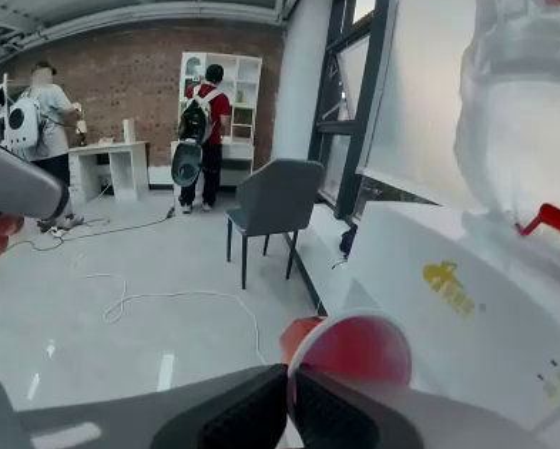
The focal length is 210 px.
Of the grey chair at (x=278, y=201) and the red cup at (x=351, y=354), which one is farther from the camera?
the grey chair

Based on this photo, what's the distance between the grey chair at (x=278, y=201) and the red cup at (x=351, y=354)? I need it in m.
roughly 0.949 m

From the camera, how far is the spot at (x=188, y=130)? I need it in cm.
roughly 226.1 cm

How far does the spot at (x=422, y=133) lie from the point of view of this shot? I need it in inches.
roughly 36.6 in

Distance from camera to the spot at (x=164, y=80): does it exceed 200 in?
no

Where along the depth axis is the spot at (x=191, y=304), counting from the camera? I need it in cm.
roughly 112.8 cm

